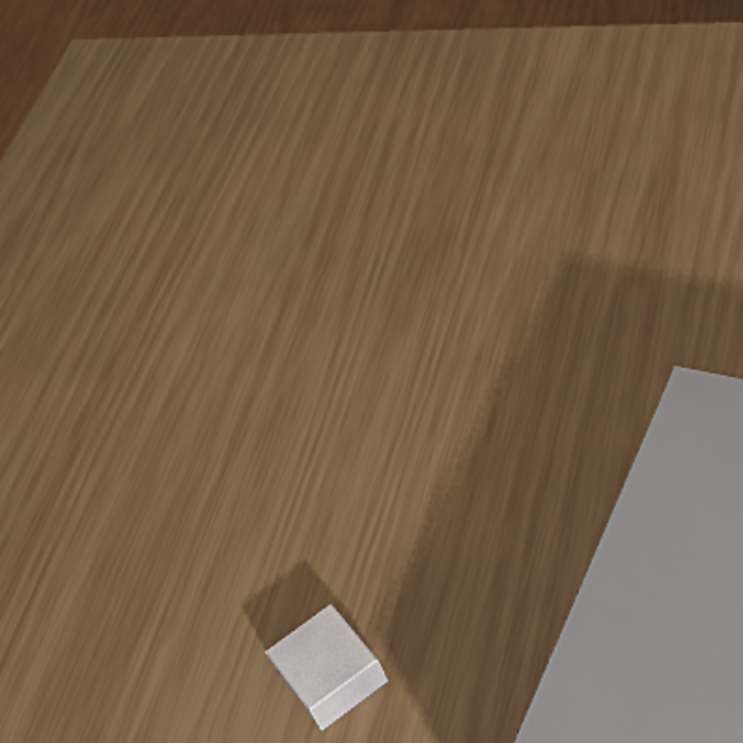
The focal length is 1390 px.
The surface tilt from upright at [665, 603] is 90°.
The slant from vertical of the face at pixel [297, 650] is 90°.
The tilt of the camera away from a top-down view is 42°.
